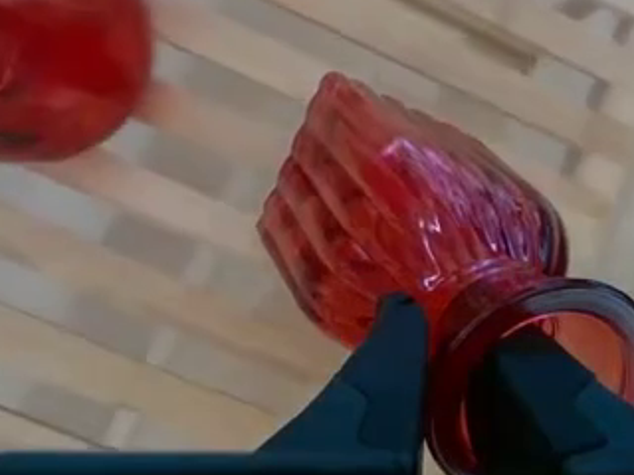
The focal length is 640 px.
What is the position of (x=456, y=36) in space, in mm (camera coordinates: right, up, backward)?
(47, 68, -210)

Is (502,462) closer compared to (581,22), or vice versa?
(502,462)

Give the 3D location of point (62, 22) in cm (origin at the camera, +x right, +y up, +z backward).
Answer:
(-5.9, 5.0, -15.2)

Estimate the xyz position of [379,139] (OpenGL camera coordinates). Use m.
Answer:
(0.014, 0.021, -0.137)

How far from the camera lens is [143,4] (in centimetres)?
18.6

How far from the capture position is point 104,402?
20.4 cm

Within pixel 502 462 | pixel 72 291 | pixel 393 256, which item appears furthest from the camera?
pixel 72 291

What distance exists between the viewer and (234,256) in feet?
0.665

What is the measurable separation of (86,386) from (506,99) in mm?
160

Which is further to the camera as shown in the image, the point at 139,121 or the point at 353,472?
the point at 139,121

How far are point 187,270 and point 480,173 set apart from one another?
0.110 metres

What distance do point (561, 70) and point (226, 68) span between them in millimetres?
113

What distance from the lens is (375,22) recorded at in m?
0.209

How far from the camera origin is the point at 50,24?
0.492 feet

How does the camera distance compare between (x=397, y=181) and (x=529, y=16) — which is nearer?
(x=397, y=181)

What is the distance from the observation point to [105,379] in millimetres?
198

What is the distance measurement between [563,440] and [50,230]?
0.175 metres

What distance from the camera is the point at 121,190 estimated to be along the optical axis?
0.201 metres

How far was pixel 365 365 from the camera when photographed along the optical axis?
7.7 centimetres

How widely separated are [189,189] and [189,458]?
0.170m

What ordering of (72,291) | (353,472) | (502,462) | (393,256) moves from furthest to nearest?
1. (72,291)
2. (393,256)
3. (502,462)
4. (353,472)

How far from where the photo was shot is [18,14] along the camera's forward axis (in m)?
0.143
